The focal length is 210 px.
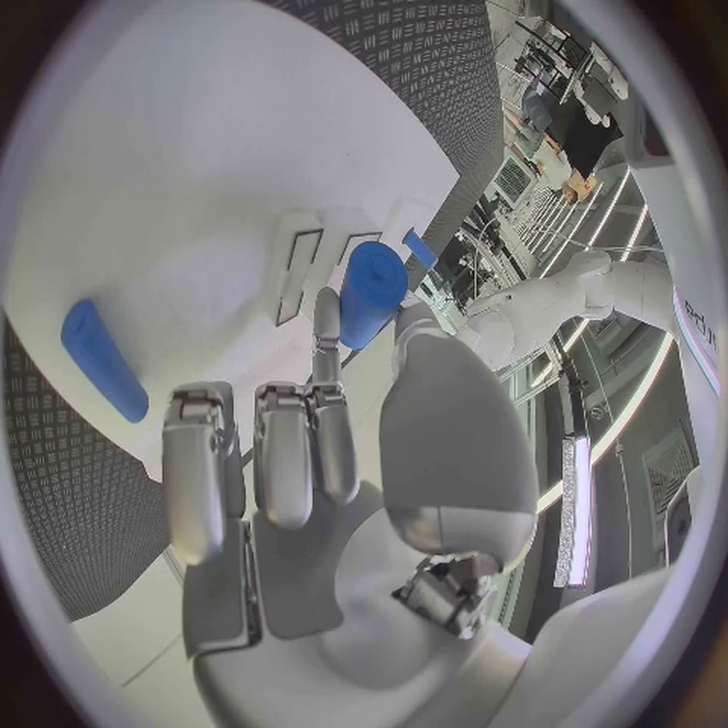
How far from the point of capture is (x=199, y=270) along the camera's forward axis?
7.4 centimetres

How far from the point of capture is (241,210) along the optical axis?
0.073 metres

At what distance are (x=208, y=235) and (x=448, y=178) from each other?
275 mm

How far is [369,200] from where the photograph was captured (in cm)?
13.6

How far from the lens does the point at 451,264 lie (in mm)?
1487

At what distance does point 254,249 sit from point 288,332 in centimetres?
9.0

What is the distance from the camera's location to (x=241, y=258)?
0.296 ft

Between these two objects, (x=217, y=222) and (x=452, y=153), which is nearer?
(x=217, y=222)

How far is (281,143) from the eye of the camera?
0.064m

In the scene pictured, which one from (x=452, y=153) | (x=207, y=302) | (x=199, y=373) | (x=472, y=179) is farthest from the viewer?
(x=472, y=179)

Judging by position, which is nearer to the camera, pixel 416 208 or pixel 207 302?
pixel 207 302

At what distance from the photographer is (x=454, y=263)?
1.466m

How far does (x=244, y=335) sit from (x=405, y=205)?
0.579 feet

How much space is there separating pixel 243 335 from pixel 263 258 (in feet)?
0.167

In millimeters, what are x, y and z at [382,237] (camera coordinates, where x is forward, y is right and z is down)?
(188, 26, -100)

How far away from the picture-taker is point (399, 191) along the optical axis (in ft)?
0.508

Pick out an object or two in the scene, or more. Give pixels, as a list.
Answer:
- blue peg [372,293]

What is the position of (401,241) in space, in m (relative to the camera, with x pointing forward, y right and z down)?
(0.229, 0.054, -0.118)
